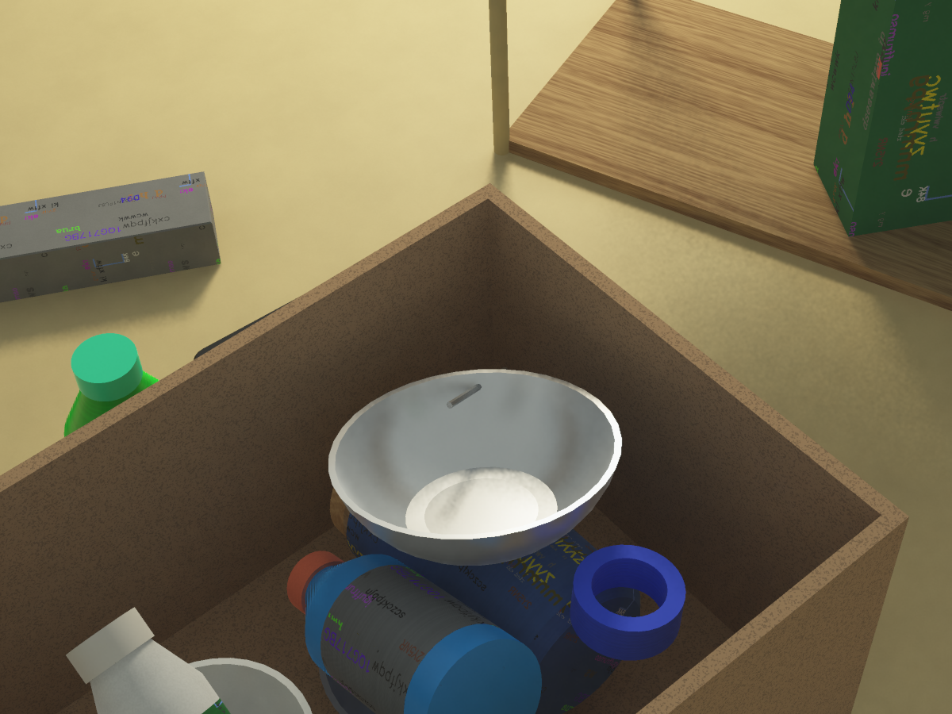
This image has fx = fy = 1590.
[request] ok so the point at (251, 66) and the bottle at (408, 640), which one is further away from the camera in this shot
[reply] The point at (251, 66)
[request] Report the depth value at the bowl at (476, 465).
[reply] ~74 cm
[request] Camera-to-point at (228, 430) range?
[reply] ~74 cm
